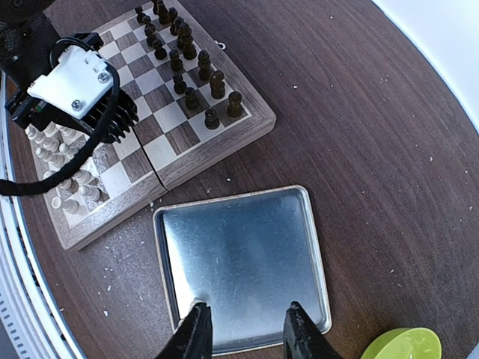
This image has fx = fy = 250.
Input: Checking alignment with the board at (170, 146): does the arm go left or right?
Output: left
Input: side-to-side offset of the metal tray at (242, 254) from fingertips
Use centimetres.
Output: left: 0.3 cm
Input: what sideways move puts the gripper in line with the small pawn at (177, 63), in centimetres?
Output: left: 8.2 cm
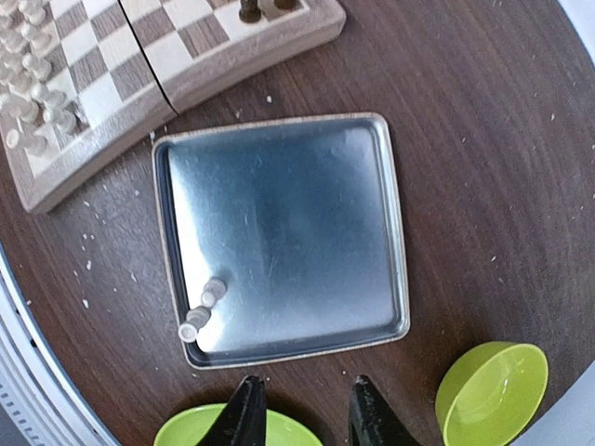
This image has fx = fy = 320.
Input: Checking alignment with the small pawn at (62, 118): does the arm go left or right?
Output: left
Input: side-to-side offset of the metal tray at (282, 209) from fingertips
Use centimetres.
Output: left: 1.6 cm
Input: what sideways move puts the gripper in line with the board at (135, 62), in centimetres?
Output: left: 12.0 cm
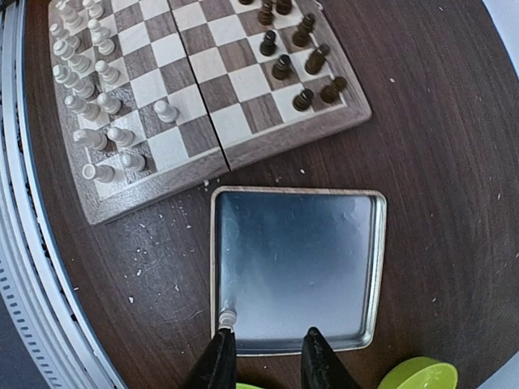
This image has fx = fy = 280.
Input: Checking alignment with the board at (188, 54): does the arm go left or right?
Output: left
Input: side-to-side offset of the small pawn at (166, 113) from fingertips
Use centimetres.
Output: left: 8.5 cm
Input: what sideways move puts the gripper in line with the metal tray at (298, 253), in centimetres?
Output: right: 3.1 cm
